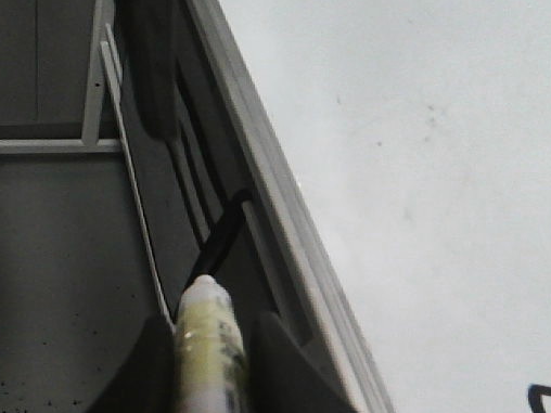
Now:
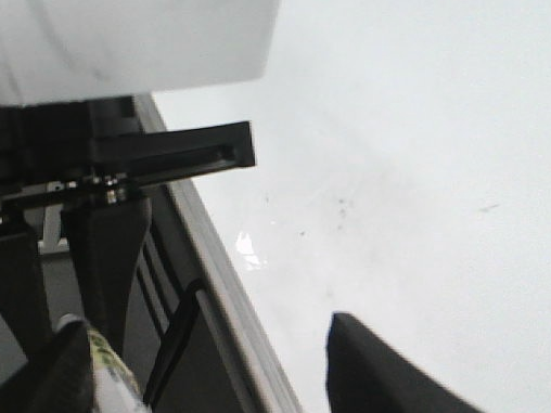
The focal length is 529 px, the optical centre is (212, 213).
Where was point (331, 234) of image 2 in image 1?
[415, 146]
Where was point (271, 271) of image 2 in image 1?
[338, 185]
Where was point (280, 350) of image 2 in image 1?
[342, 273]
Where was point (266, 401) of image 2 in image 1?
[322, 327]
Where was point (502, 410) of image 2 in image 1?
out of view
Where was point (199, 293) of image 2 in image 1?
[245, 204]
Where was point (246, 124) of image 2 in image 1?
moved
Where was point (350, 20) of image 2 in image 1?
out of view
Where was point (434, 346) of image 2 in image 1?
[531, 284]
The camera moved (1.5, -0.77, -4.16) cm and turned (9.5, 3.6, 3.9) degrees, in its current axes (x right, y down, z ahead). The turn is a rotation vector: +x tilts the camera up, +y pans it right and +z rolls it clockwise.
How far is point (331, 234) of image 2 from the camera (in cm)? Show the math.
In image 1: (415, 146)
Lens distortion: small
Corrected for the turn = (415, 146) rotated by (-9.5, -3.6, -3.9) degrees = (374, 222)
Parallax in x = 374 - 331 = 43 px
Pixels from centre = 374 - 212 = 162 px
Depth = (focal length * move right - pixels from centre * move ahead) / parallax = (529 * 1.5 - 162 * (-4.16)) / 43 = (793.5 - (-673.92)) / 43 = 1467.42 / 43 = 34.1 cm
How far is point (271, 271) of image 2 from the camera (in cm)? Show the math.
In image 1: (338, 185)
Lens distortion: small
Corrected for the turn = (338, 185) rotated by (-9.5, -3.6, -3.9) degrees = (305, 265)
Parallax in x = 305 - 271 = 34 px
Pixels from centre = 305 - 212 = 93 px
Depth = (focal length * move right - pixels from centre * move ahead) / parallax = (529 * 1.5 - 93 * (-4.16)) / 34 = (793.5 - (-386.88)) / 34 = 1180.38 / 34 = 34.7 cm
